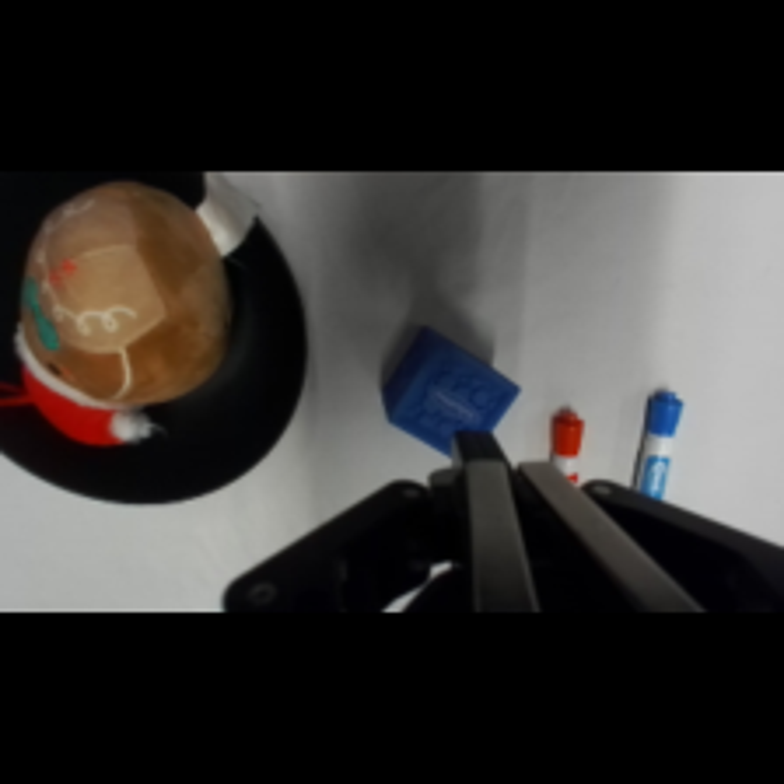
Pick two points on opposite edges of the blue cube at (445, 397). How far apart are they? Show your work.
Real span: about 5.3 cm
Edges: (420, 437), (472, 358)
Span in the image = sqrt((472 - 420)^2 + (437 - 358)^2) = 95 px
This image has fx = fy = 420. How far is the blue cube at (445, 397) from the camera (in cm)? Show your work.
Depth = focal length * real span / span in the image = 420 * 5.3 / 95 = 23.4 cm
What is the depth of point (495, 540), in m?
0.084
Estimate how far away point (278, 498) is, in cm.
30.2
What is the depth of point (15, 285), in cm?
23.3
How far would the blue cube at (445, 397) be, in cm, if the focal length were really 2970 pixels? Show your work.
Depth = focal length * real span / span in the image = 2970 * 5.3 / 95 = 165.7 cm
